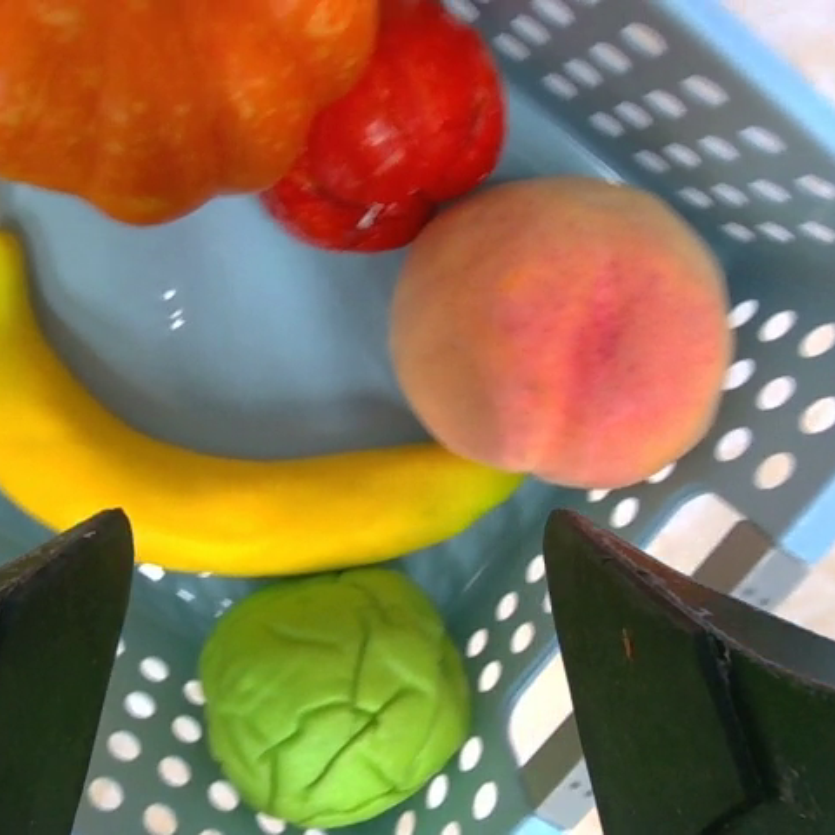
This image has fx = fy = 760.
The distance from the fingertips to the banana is 6.1 cm.
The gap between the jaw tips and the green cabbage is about 5.3 cm.
